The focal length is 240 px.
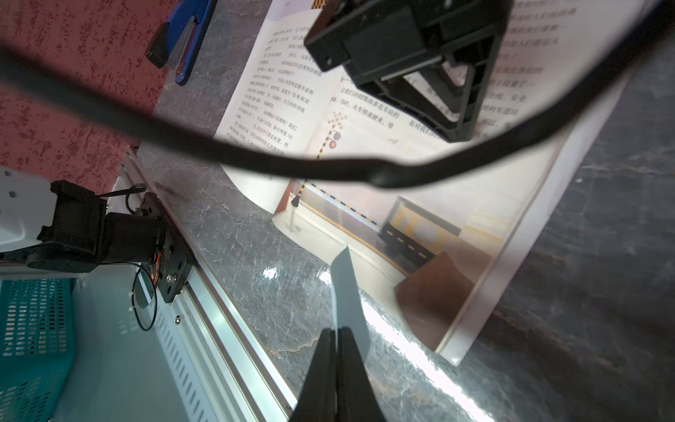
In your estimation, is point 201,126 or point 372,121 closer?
point 372,121

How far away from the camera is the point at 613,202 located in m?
0.12

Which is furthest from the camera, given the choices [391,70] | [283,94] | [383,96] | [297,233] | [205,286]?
[205,286]

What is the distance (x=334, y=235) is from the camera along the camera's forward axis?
0.20m

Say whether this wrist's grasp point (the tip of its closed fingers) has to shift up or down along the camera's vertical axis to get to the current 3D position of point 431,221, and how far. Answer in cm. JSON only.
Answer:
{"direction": "up", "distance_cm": 4.2}

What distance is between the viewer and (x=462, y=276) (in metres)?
0.15

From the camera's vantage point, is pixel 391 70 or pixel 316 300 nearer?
pixel 391 70

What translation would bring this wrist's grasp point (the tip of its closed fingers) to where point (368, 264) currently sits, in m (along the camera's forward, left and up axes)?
(0.087, -0.027, 0.010)

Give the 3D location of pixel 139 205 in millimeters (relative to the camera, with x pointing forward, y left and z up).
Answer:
(445, 363, 3)

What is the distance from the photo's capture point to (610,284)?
0.12 metres

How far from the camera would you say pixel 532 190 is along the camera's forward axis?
0.448 ft

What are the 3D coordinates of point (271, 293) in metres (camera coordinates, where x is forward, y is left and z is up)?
(0.232, 0.060, -0.079)

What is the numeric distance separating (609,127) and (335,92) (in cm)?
18.3

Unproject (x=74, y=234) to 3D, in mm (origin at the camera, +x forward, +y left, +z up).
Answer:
(249, 272, -27)

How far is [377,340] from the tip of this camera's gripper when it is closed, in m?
0.09

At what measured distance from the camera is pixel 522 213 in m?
0.14

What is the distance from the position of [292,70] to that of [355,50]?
176 millimetres

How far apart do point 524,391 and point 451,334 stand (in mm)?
39

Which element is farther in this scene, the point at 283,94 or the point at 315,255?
the point at 283,94

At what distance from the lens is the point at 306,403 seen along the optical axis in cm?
6.2

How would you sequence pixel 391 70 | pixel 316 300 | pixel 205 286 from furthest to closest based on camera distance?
pixel 205 286 > pixel 316 300 > pixel 391 70

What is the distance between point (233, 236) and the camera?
280 mm

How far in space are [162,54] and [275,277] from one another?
1.354 ft

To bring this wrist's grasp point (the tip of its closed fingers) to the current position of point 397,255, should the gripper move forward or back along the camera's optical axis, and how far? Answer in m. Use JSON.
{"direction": "forward", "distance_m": 0.077}

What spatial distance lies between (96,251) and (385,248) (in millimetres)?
333

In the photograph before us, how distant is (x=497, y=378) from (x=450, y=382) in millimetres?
25

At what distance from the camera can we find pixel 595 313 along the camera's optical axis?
4.56 inches
